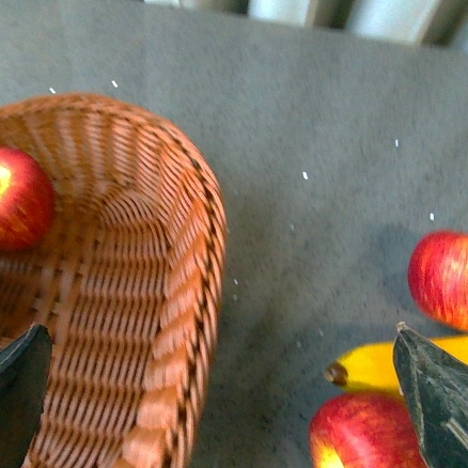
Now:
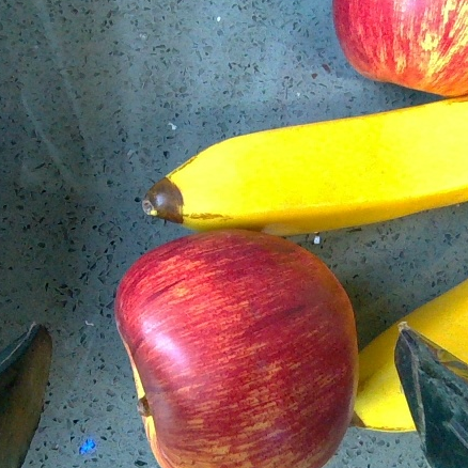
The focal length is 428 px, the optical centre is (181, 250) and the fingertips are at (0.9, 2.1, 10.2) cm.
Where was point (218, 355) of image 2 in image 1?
[386, 443]
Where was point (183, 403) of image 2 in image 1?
[371, 465]
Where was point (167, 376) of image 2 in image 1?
[361, 453]
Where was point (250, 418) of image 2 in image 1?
out of view
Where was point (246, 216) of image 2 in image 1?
[378, 384]
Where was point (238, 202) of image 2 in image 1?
[374, 377]
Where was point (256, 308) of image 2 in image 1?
[400, 425]
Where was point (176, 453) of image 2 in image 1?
out of view
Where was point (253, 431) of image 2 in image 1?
out of view
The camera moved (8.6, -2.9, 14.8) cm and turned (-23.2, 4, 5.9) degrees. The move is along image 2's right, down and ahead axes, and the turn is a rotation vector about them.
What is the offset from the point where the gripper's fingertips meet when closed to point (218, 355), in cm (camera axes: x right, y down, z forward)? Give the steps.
In image 1: (386, 443)
Lens distortion: small
Corrected for the turn = (386, 443) rotated by (23.2, -4, -5.9) degrees = (344, 238)
Disparity in x = 344 − 218 = 126 px
Pixels from centre = 344 − 181 = 163 px
Depth = (focal length × move right − pixels from centre × move ahead) / disparity = (428 × 8.6 − 163 × 14.8) / 126 = (3680.8 − 2412.4) / 126 = 1268.4 / 126 = 10.1 cm
Right of the camera = (x − centre x) × depth / focal length = (218 − 181) × 10.1 / 428 = 0.9 cm
Down from the camera = (y − centre y) × depth / focal length = (355 − 250) × 10.1 / 428 = 2.5 cm
Offset = (right, down, depth) − fingertips = (0.9, 2.5, 10.1) − (0.9, 2.1, 10.2) = (0.0, 0.4, -0.1) cm
Between the fingers? yes
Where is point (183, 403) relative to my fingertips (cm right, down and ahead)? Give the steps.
In image 1: (371, 465)
Lens distortion: small
Corrected for the turn = (371, 465) rotated by (23.2, -4, -5.9) degrees = (330, 257)
Disparity in x = 330 − 183 = 147 px
Pixels from centre = 330 − 181 = 149 px
Depth = (focal length × move right − pixels from centre × move ahead) / disparity = (428 × 8.6 − 149 × 14.8) / 147 = (3680.8 − 2205.2) / 147 = 1475.6 / 147 = 10.0 cm
Right of the camera = (x − centre x) × depth / focal length = (183 − 181) × 10.0 / 428 = 0.0 cm
Down from the camera = (y − centre y) × depth / focal length = (403 − 250) × 10.0 / 428 = 3.6 cm
Offset = (right, down, depth) − fingertips = (0.0, 3.6, 10.0) − (0.9, 2.1, 10.2) = (-0.9, 1.5, -0.2) cm
Between the fingers? maybe
